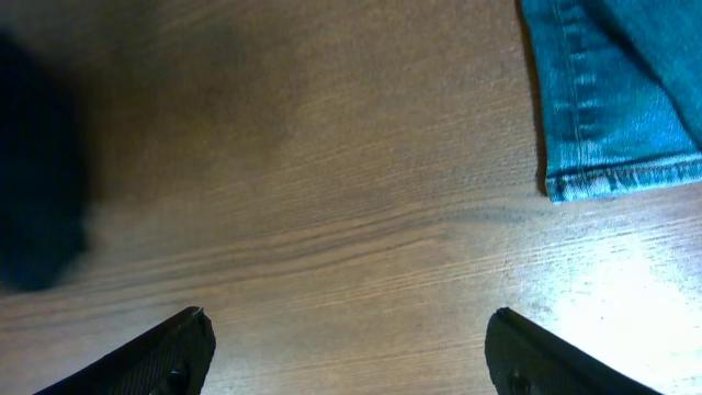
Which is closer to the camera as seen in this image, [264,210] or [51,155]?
[264,210]

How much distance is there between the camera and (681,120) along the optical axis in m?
0.18

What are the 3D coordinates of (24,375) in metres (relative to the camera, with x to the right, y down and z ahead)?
(-0.276, 0.153, 0.302)

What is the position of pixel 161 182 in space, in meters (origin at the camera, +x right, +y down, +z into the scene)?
(-0.131, -0.010, 0.250)

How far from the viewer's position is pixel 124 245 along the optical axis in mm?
264

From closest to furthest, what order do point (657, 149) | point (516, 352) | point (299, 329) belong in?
point (516, 352) < point (657, 149) < point (299, 329)

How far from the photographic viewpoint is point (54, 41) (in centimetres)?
24.8

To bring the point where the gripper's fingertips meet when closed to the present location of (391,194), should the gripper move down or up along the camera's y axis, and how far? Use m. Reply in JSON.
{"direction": "up", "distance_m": 0.036}

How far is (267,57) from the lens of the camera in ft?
0.73

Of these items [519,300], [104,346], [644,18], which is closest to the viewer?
[644,18]

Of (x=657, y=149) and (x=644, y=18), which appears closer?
(x=644, y=18)

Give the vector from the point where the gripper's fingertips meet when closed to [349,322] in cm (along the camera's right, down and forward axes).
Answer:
(0.1, 5.1, 14.8)

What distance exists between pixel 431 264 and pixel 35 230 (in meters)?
0.30

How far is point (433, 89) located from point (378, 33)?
0.05 metres

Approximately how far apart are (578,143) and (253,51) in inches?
7.81

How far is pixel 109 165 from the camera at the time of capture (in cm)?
25.6

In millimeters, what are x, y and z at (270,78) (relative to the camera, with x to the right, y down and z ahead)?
(-49, -75, 225)

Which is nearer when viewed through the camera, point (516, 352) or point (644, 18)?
point (516, 352)

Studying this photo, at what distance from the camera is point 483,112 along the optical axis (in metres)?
0.21

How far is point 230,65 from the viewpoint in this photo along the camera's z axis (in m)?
0.23

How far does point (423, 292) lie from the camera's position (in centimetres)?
23.1

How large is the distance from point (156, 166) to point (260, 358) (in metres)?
0.16

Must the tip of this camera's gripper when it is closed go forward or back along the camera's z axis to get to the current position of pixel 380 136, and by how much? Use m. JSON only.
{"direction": "forward", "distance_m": 0.124}

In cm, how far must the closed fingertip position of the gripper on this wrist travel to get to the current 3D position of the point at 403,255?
13.9

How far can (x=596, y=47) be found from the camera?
0.602ft

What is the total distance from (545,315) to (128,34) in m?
0.33

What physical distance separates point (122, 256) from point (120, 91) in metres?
0.12
